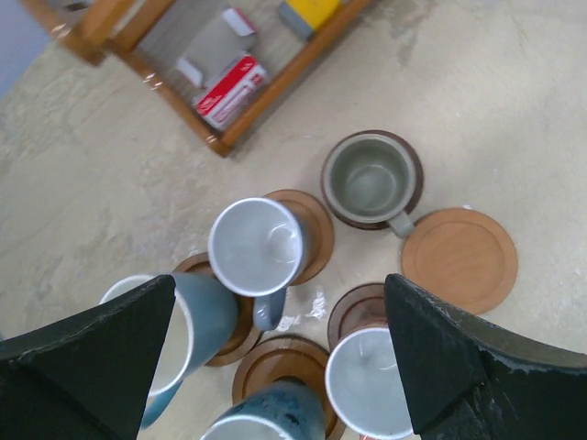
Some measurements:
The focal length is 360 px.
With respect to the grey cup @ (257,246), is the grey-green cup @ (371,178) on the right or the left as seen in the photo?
Right
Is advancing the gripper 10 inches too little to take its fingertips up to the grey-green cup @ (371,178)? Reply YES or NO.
NO
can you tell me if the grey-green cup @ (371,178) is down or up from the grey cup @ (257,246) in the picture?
Up
